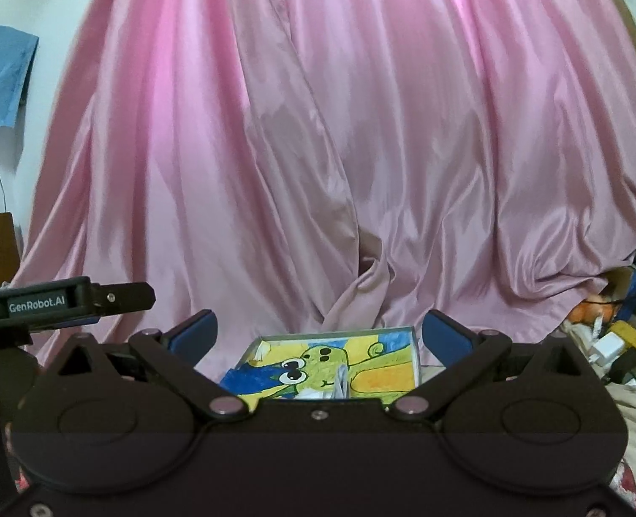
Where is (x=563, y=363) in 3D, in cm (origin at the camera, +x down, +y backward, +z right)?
(3.0, -6.5, 6.9)

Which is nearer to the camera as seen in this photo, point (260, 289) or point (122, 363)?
point (122, 363)

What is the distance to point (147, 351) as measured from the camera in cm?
7.6

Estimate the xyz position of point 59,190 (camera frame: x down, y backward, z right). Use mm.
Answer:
(-150, -521, -583)

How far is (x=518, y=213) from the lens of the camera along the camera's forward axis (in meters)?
0.547

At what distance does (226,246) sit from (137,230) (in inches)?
8.83

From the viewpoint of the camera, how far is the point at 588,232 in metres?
0.485

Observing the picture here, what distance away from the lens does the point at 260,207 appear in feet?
2.118

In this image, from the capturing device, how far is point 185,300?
0.661 metres

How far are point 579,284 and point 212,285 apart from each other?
812 mm

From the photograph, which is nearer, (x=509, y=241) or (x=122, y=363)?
(x=122, y=363)

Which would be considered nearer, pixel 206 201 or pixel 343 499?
pixel 343 499

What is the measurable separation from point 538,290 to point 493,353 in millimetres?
641

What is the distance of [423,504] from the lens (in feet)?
0.114

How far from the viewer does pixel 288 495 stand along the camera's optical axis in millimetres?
38

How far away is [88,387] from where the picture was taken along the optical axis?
0.053 metres

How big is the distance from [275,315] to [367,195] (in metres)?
0.324

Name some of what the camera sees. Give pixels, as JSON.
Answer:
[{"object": "framed frog painting", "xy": [332, 364]}]
